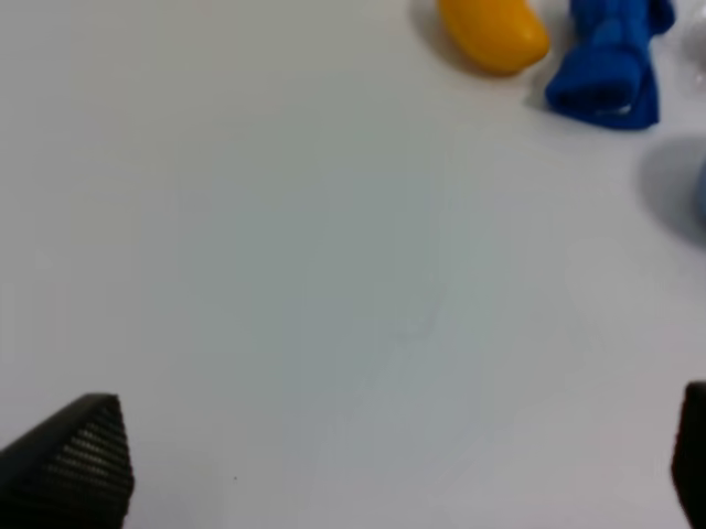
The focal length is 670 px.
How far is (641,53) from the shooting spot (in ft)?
1.54

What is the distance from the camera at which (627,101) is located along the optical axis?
47.9 centimetres

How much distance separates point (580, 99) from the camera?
0.49 meters

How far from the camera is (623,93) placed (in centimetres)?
47.4

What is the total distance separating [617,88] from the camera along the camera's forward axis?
1.552ft
